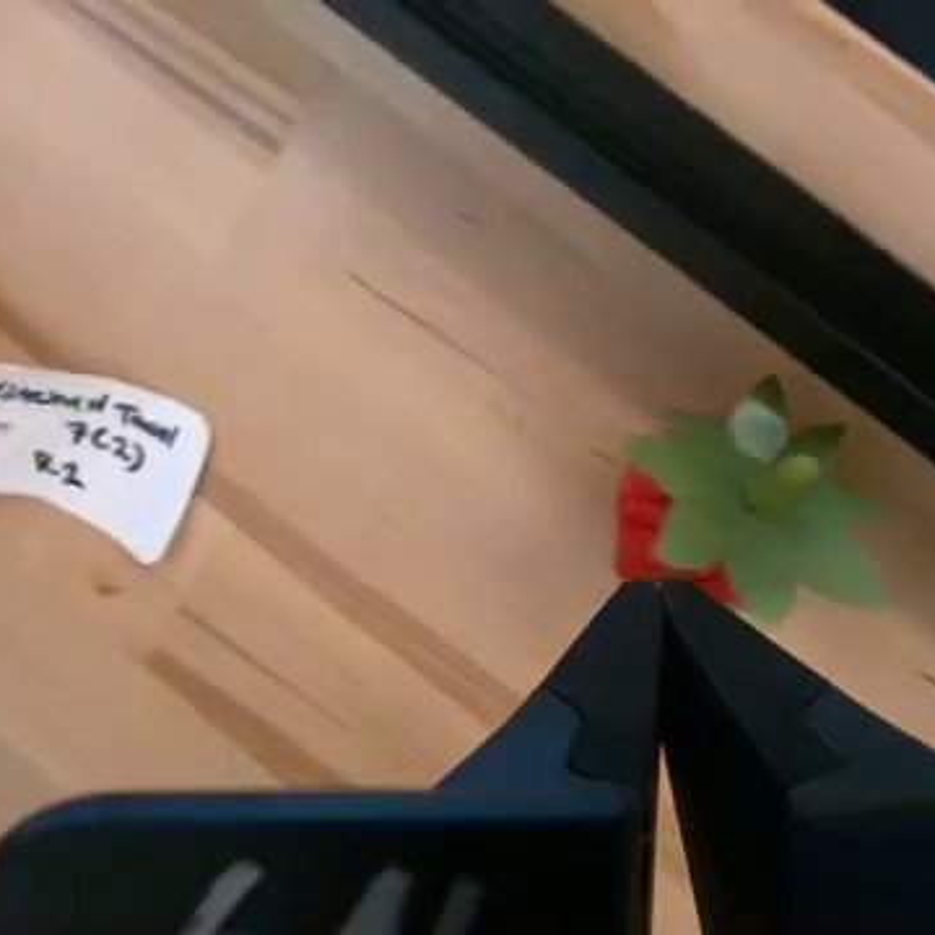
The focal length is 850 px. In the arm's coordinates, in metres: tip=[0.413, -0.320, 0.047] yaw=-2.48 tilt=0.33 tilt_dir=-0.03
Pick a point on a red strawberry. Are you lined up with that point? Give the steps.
Red strawberry: pixel (738, 507)
Where the gripper would land: (706, 541)
Error right in the picture: about 0.005 m
Error up in the picture: about 0.006 m
Picture right, in the arm's axes = (cos(yaw), sin(yaw)) = (cos(-2.48), sin(-2.48)) = (-0.789, -0.614)
Picture up, in the arm's axes = (-sin(yaw), cos(yaw)) = (0.614, -0.789)
Move = error right * picture right + error up * picture up = 0.005 * (-0.789, -0.614) + 0.006 * (0.614, -0.789) = (0.000, -0.008) m
New position = tip + move = (0.413, -0.320) + (0.000, -0.008) = (0.413, -0.328) m
Distance to move = sqrt(0.000^2 + (-0.008)^2) = 0.008 m
Lined up (within 0.02 m)? 0.008 < 0.02, so yes
